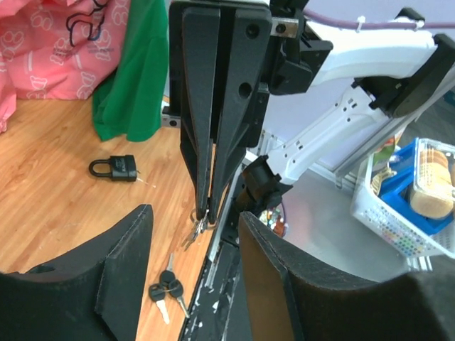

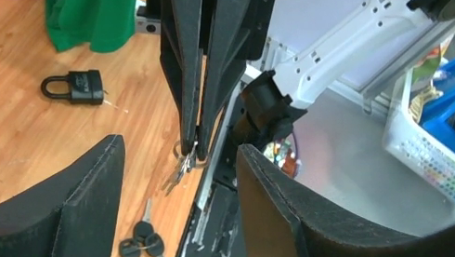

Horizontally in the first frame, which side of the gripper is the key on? left
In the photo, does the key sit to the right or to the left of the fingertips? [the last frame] left
